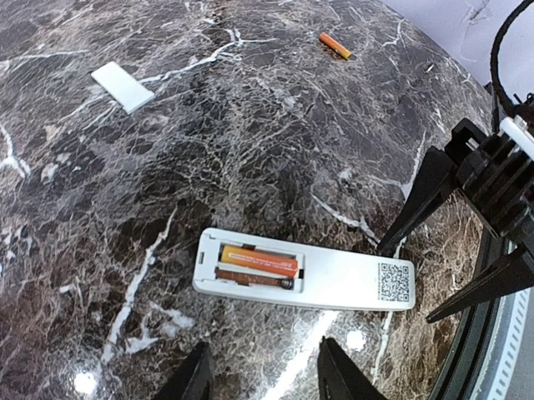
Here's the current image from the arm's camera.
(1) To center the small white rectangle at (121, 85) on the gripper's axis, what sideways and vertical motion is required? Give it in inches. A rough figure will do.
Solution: You'd move 5 in left and 4 in up.
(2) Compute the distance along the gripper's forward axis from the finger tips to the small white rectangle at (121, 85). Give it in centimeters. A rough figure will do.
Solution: 16 cm in the pointing direction.
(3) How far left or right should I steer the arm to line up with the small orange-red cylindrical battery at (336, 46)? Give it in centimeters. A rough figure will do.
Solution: 8 cm right or so.
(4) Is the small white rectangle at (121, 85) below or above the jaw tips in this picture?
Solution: In the picture, the small white rectangle at (121, 85) is above the jaw tips.
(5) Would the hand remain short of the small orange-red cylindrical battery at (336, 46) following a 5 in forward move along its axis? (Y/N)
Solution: Y.
